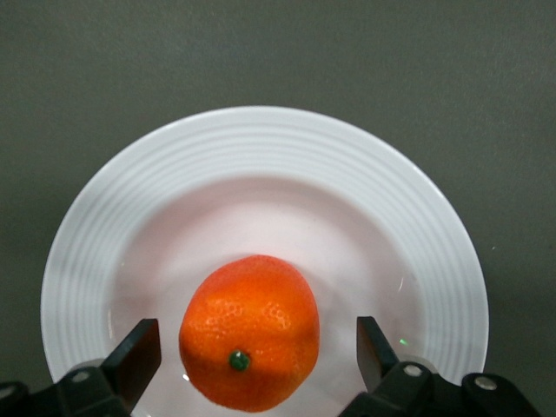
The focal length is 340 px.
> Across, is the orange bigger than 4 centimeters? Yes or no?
yes
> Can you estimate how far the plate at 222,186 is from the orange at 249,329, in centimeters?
6.9
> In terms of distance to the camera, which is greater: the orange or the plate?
plate
